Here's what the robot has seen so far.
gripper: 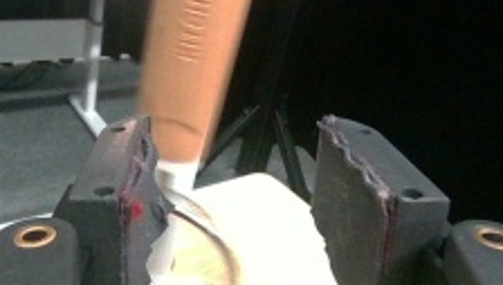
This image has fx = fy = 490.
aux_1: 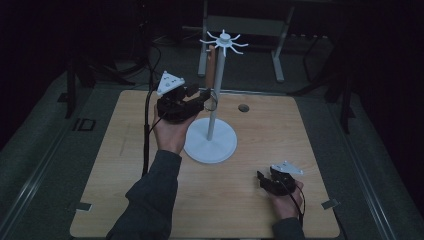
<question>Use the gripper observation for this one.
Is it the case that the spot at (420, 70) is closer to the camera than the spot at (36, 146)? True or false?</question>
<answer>true</answer>
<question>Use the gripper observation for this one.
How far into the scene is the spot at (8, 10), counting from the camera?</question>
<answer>165 cm</answer>
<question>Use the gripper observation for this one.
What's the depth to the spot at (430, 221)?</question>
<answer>8 cm</answer>
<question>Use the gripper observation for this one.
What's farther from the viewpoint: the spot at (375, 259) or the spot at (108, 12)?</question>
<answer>the spot at (108, 12)</answer>
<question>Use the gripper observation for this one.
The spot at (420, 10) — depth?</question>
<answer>122 cm</answer>
